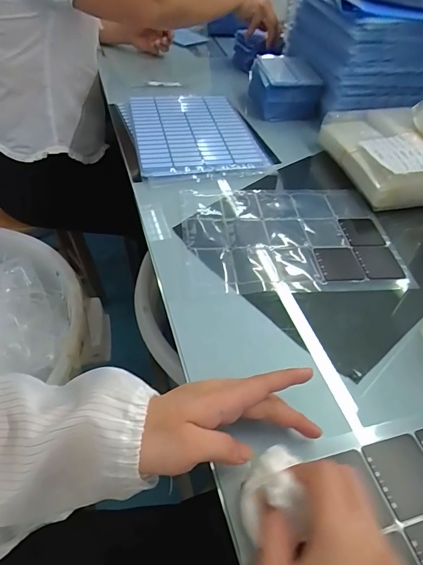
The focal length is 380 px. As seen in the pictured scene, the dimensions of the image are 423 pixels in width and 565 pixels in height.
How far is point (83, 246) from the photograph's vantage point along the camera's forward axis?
1.339 metres

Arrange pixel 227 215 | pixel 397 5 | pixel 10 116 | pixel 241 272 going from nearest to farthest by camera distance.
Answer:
1. pixel 241 272
2. pixel 227 215
3. pixel 397 5
4. pixel 10 116

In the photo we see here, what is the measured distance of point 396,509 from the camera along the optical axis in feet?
0.940

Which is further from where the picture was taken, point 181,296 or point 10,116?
point 10,116

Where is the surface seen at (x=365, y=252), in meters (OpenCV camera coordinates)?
(0.197, -0.038, 0.486)

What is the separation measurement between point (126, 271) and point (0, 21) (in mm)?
877

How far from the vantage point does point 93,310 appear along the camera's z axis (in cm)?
69.3

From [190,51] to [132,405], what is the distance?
93.5 centimetres

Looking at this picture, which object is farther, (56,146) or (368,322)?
(56,146)

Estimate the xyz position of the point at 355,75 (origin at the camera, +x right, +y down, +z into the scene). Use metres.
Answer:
(0.236, -0.339, 0.624)

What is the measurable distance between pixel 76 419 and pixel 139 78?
910 mm

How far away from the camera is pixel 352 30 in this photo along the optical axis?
57.0cm

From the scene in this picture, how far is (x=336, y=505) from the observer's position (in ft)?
0.725

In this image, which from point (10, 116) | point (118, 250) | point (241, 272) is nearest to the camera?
point (241, 272)

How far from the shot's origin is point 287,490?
0.823 feet

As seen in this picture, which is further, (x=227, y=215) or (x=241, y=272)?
(x=227, y=215)

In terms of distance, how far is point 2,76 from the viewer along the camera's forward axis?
2.384 ft

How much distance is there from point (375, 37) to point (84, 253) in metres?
1.081

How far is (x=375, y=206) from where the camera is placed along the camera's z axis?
1.770ft

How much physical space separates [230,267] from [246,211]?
0.116 m

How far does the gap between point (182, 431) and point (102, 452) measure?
54 millimetres

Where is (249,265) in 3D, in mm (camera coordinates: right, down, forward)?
(45, -20, 450)

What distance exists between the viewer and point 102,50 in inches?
34.30
